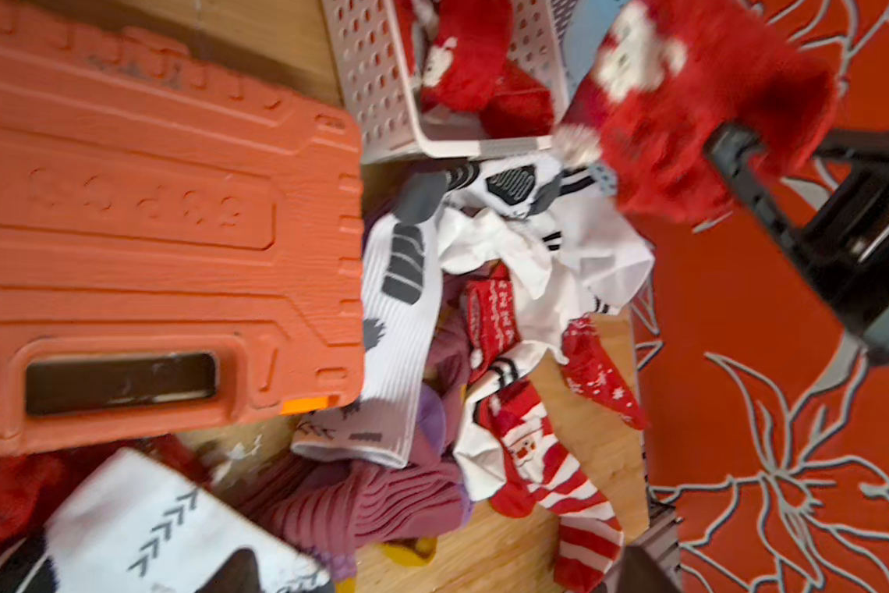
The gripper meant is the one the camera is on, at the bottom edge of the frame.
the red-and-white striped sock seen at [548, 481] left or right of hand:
Right
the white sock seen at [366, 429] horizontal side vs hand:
Left
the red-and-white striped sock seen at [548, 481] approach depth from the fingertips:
298 mm
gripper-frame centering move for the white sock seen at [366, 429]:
Left by 47 mm and down by 166 mm
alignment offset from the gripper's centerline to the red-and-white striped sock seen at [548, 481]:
Right by 107 mm and down by 297 mm
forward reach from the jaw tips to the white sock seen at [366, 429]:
218 mm
